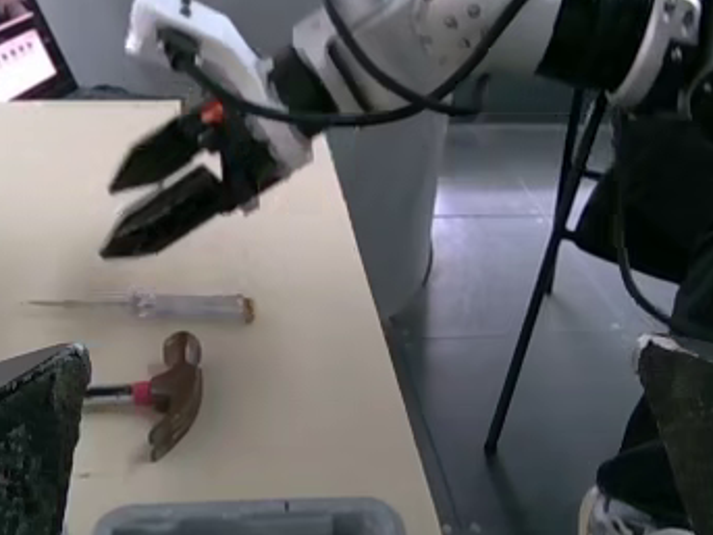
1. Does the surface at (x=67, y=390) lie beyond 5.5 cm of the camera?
yes
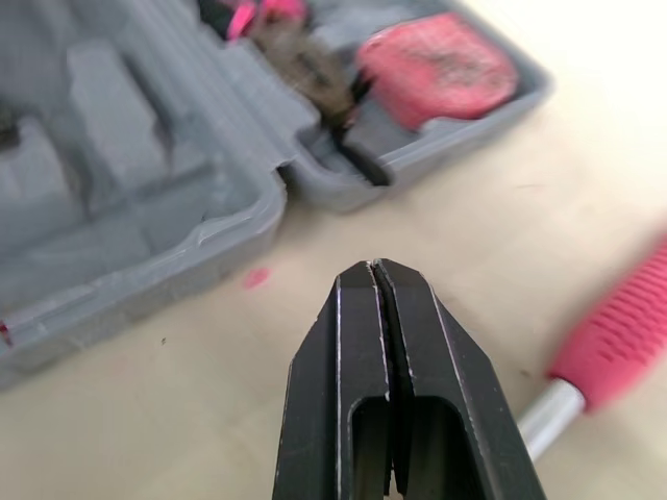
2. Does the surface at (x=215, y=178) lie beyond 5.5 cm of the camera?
yes
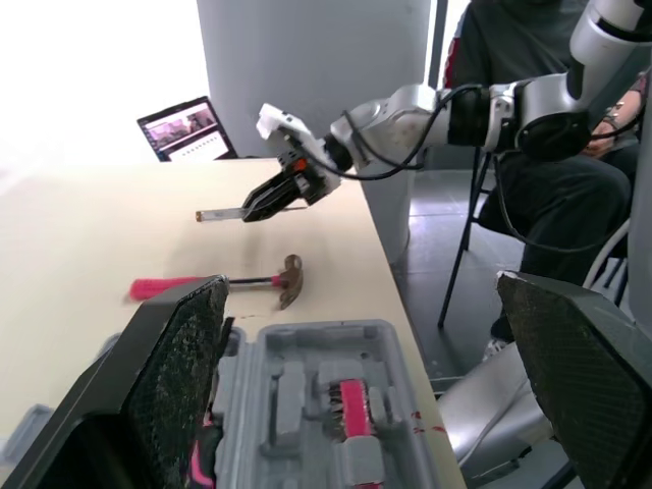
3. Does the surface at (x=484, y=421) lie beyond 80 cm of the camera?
no
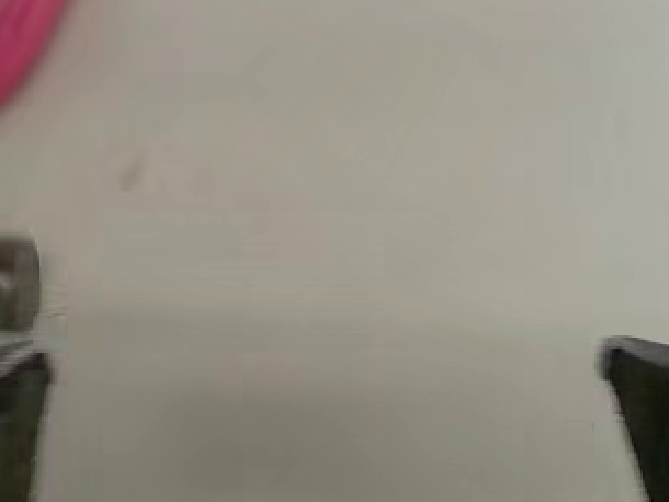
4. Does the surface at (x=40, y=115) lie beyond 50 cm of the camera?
no
